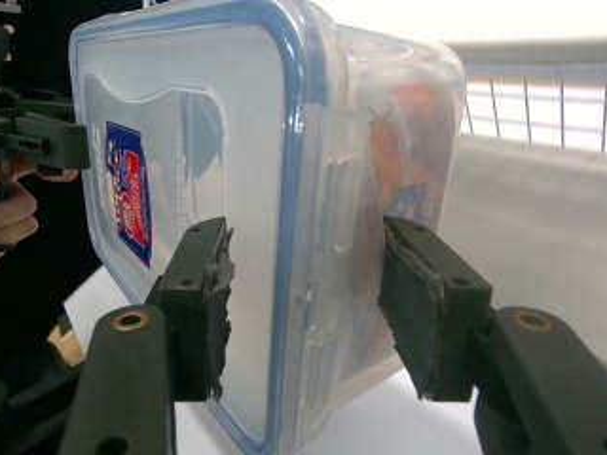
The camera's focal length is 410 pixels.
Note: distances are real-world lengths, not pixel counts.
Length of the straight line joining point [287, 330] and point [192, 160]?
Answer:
It's about 6.9 centimetres.
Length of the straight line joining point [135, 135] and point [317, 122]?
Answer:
It's about 12.2 centimetres.
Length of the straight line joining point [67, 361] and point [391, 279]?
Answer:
It's about 52.3 centimetres.
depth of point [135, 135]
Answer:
Somewhere near 17.5 centimetres.
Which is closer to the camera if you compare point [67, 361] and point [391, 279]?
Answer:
Point [391, 279] sits closer.
